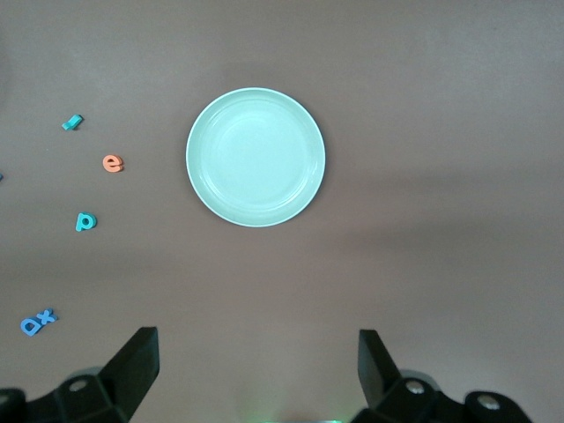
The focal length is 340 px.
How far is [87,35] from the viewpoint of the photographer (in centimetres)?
46.3

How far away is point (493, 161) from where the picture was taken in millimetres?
516

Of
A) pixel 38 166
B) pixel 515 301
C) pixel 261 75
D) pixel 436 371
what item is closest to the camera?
pixel 261 75

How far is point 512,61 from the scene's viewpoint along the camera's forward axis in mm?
477

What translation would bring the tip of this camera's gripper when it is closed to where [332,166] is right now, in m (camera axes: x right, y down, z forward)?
(0.084, -0.129, 0.353)

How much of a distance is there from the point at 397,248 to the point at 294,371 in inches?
11.49

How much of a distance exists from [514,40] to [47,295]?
0.82 m

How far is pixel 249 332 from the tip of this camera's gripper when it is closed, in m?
0.46

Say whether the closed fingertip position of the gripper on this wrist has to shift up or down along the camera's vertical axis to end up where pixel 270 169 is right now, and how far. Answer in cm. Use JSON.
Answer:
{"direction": "up", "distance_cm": 12.5}

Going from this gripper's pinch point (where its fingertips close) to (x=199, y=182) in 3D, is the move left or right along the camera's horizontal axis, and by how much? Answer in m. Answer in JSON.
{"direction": "left", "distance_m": 0.114}

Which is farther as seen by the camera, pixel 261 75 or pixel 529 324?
pixel 529 324

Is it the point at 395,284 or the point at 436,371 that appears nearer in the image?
the point at 395,284

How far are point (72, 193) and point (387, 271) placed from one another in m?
0.52

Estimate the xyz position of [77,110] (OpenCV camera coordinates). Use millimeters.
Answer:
(-301, -149, 490)

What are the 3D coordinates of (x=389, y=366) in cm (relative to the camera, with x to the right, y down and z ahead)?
(3.6, 5.3, 11.7)

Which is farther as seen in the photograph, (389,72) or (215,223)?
(215,223)

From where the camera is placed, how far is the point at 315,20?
0.46 m

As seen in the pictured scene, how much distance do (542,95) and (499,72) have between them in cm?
7.5

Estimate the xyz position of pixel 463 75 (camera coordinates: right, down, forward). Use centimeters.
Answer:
(25.5, -19.6, 48.2)

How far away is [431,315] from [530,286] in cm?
17.2

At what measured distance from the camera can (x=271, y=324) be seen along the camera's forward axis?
1.947 ft

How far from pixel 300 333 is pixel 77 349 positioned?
1.312 feet

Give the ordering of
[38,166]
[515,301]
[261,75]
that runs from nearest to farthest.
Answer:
[261,75]
[38,166]
[515,301]

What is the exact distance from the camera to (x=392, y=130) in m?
0.50

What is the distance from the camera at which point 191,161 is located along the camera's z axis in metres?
0.49

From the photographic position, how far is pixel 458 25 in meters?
0.46

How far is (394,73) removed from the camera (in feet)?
1.58
